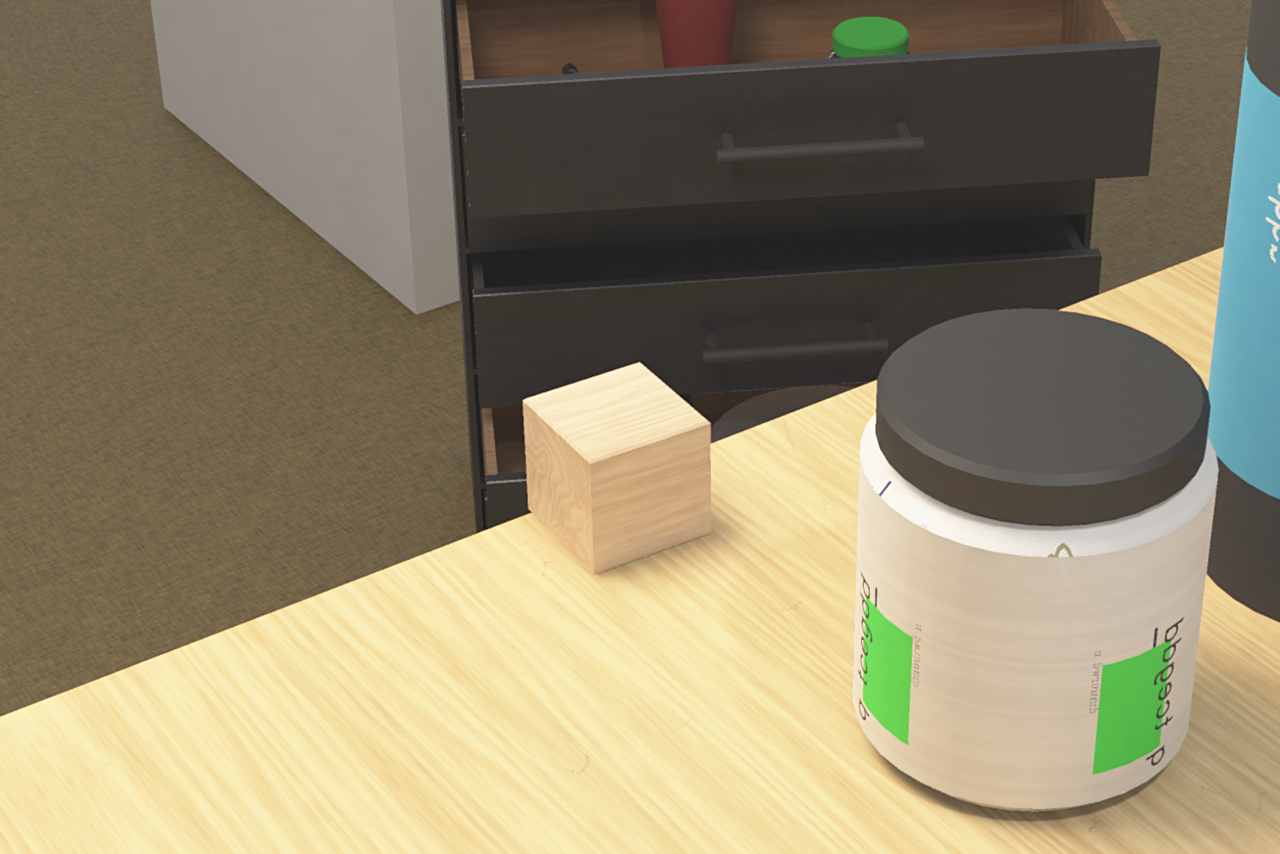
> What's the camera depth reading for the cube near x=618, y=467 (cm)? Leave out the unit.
75.3
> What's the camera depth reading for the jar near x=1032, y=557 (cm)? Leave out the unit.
62.7
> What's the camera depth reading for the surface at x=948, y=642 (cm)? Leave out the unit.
65.0
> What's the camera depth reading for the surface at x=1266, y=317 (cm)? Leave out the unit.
70.3
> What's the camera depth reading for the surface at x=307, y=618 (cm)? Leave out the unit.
75.3
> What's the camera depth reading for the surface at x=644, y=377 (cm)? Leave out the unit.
78.4
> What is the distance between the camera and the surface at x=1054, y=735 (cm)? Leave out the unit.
65.6
